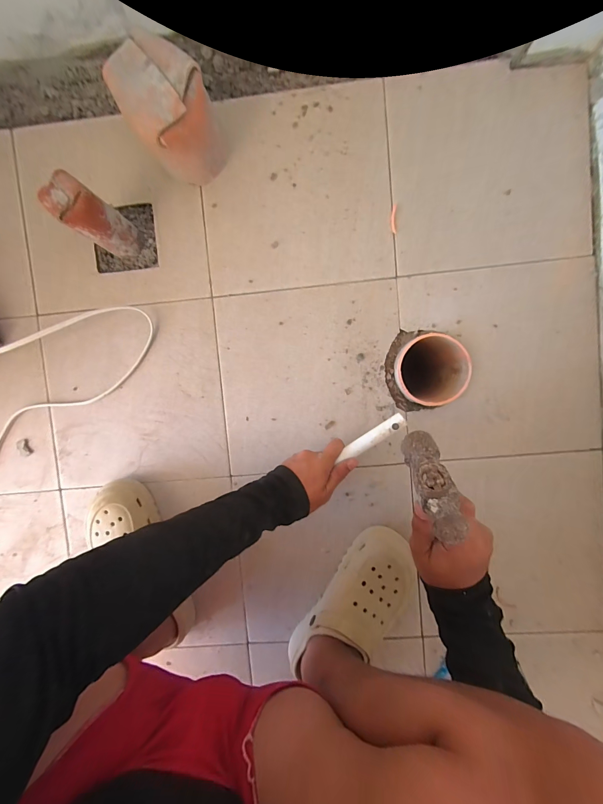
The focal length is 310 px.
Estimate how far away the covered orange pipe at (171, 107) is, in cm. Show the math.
Endpoints: (124, 41), (221, 171)
Real size ≈ 22.5 cm
Apparent size = √((221 − 124)² + (171 − 41)²) = 162 px
Distance = focal length × real size / apparent size = 310 × 22.5 / 162 = 43.1 cm
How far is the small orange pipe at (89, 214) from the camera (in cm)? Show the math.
Endpoints: (46, 183), (139, 254)
Real size ≈ 16.7 cm
Apparent size = √((139 − 46)² + (254 − 183)²) = 117 px
Distance = focal length × real size / apparent size = 310 × 16.7 / 117 = 44.2 cm
